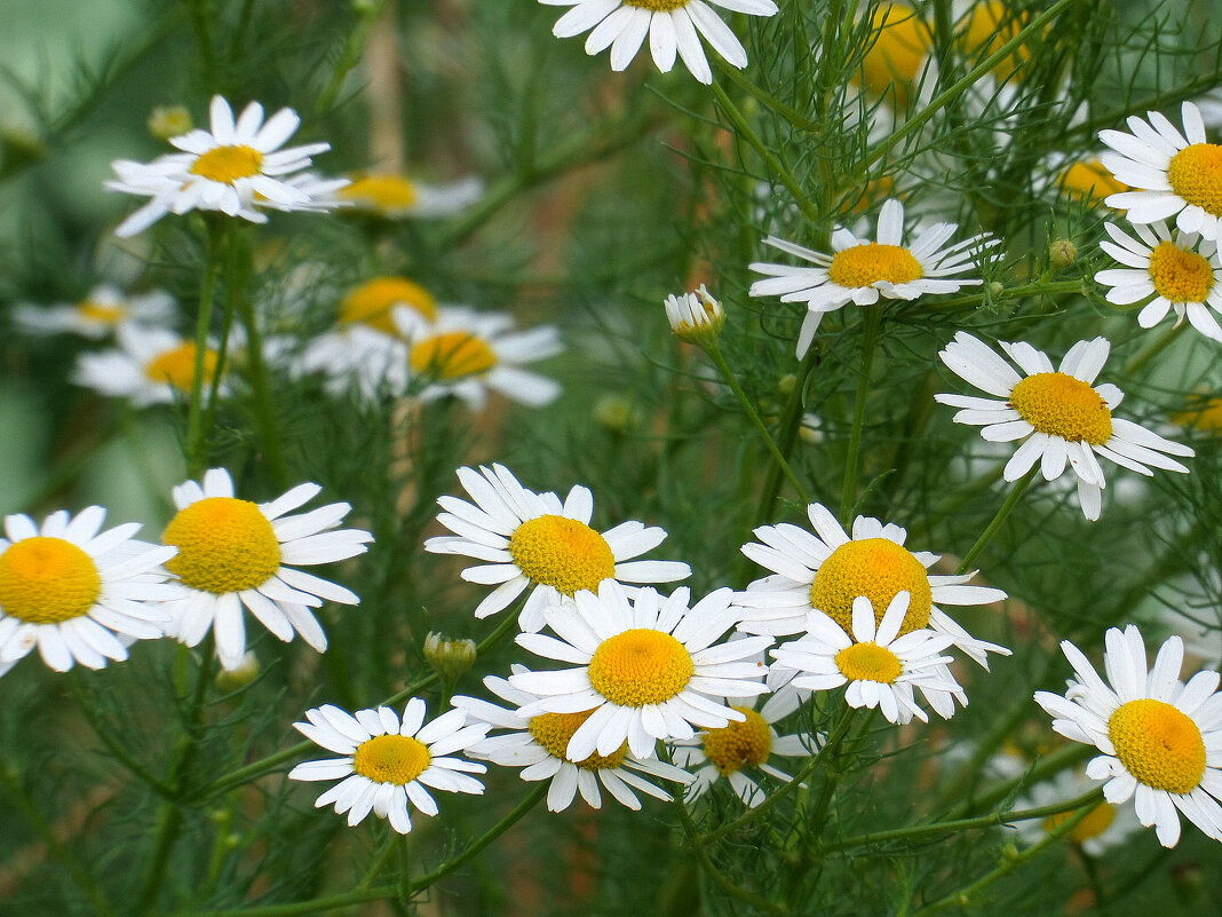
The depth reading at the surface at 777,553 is twenty-three centimetres.
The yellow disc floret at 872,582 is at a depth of twenty-two centimetres.
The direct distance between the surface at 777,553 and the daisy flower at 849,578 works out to one centimetre.
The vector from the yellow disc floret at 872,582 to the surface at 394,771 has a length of six centimetres.
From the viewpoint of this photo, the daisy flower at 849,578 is twenty-two centimetres away.
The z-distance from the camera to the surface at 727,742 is twenty-four centimetres.
